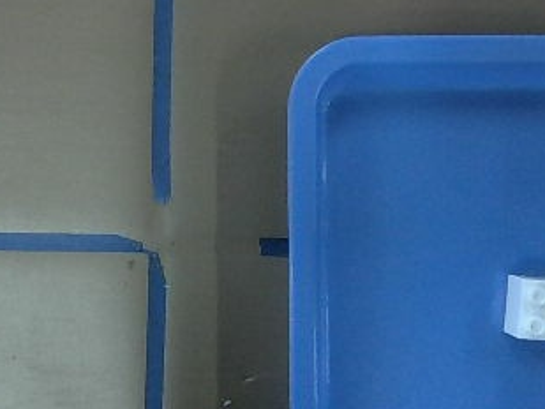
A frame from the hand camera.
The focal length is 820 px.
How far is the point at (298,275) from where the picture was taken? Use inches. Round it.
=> 17 inches
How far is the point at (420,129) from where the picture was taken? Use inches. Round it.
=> 18 inches
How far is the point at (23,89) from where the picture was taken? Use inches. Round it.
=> 17 inches
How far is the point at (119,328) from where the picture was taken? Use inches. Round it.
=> 18 inches
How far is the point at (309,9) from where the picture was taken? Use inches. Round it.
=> 18 inches
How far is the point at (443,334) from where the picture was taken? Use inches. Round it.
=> 18 inches
